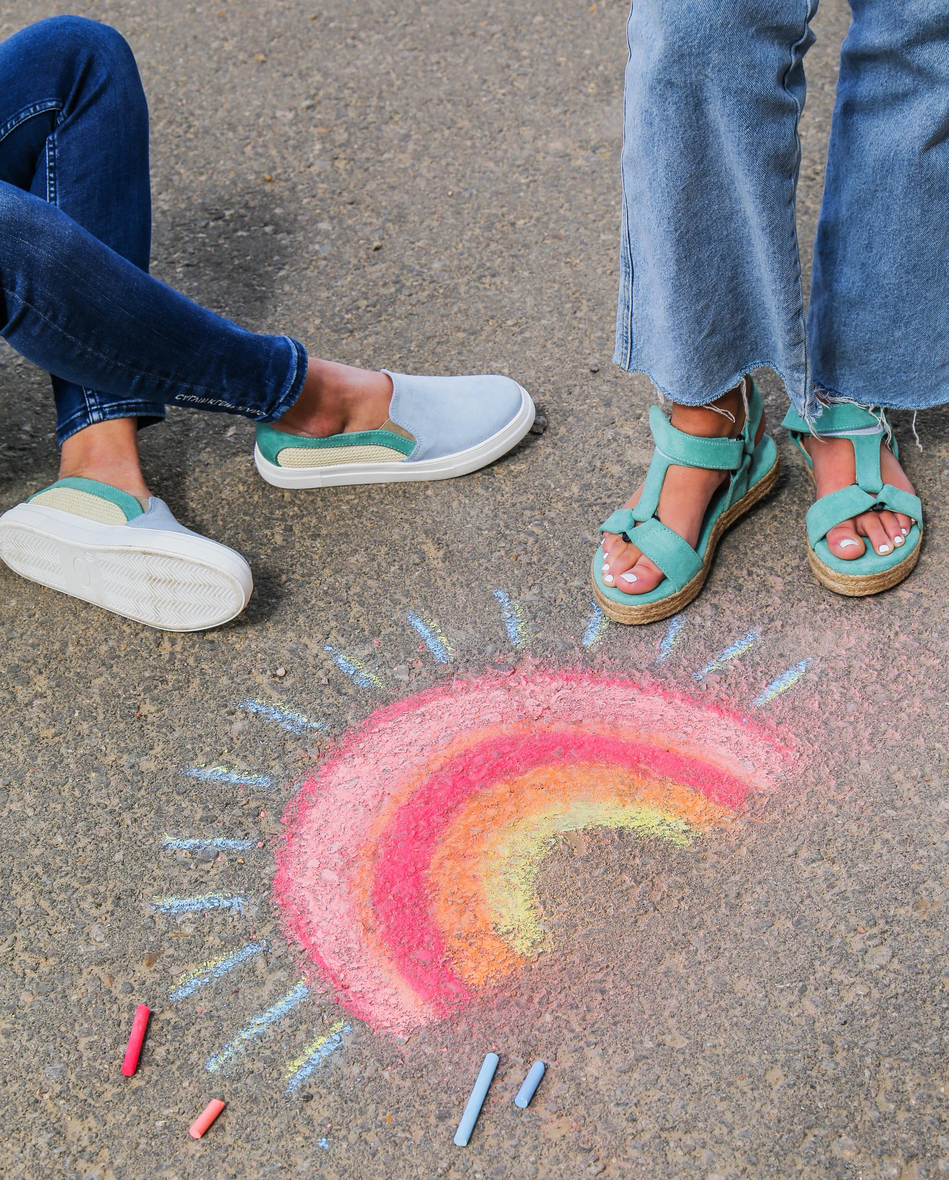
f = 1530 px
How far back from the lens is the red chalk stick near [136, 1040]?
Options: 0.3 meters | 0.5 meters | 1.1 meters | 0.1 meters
1.1 meters
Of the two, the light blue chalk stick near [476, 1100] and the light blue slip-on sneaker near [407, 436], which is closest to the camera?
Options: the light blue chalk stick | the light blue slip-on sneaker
the light blue chalk stick
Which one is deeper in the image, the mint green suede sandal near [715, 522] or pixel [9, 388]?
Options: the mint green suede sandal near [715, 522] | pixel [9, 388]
pixel [9, 388]
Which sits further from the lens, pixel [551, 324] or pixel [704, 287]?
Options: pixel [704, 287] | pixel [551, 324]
pixel [551, 324]
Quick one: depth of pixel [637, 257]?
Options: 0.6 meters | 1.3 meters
1.3 meters
